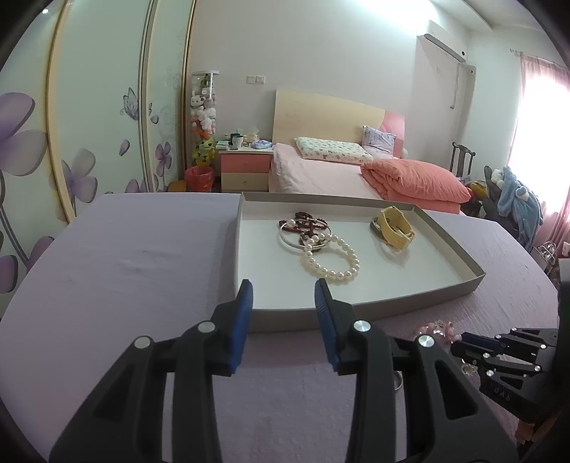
The distance from the camera to the point at column 404, row 269 is twenty-six centimetres.
The point at column 268, row 187 appears at a camera distance of one hundred eighty-eight centimetres.
The point at column 404, row 269 lies at a distance from the point at column 395, row 77 of about two hundred fifty-eight centimetres.
Looking through the camera, the point at column 105, row 321 is about fifteen centimetres away.
The direct distance between the point at column 105, row 321 and the point at column 268, row 187 works out to one hundred eighty centimetres.
The camera is separated from the point at column 395, row 77 by one hundred seventy-six centimetres.
